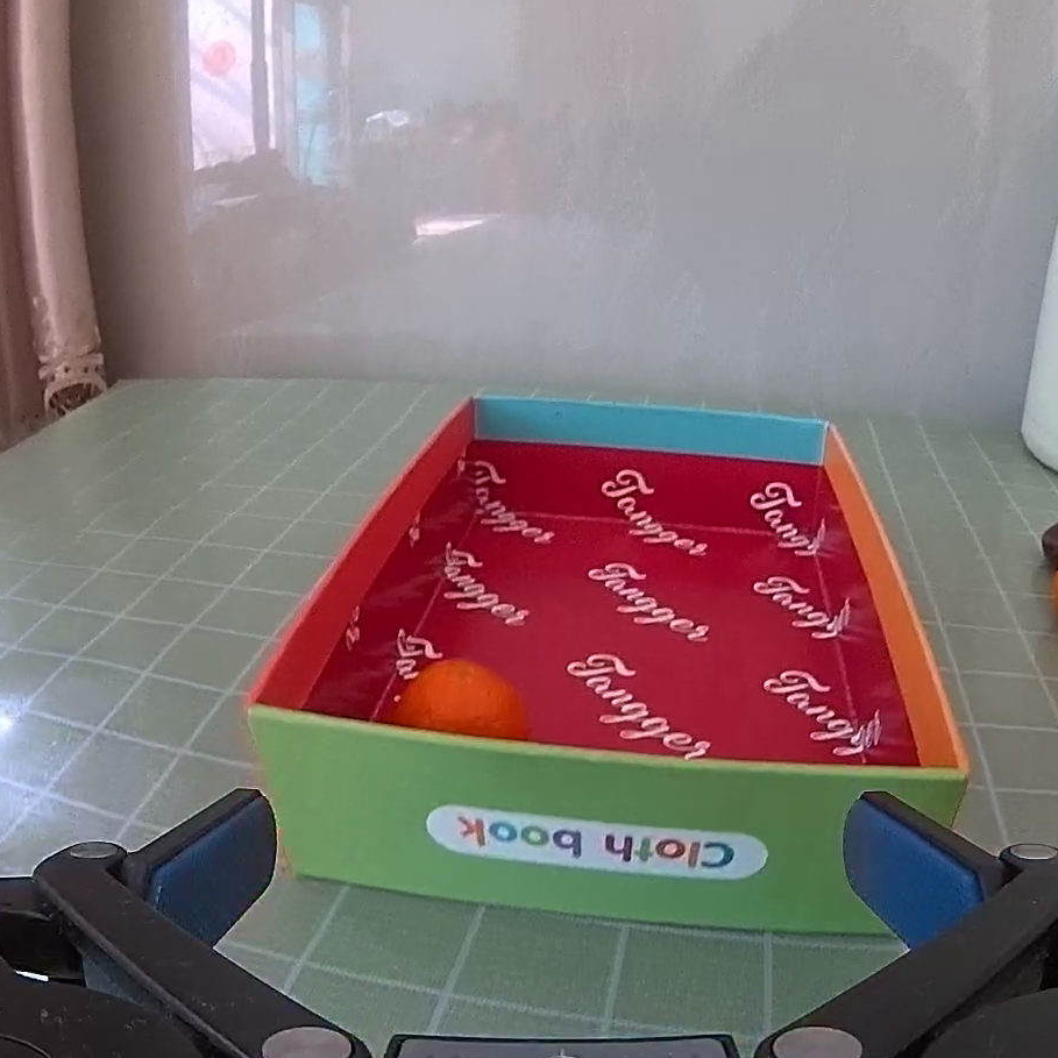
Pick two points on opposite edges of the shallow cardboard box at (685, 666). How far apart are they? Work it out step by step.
Physical size ≈ 16.7 cm
Edge pixels: (287, 635), (942, 687)
Size in pixels = √((942 − 287)² + (687 − 635)²) = 657 px
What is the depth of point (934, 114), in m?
0.48
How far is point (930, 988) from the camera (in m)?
0.07
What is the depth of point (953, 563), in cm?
37.4
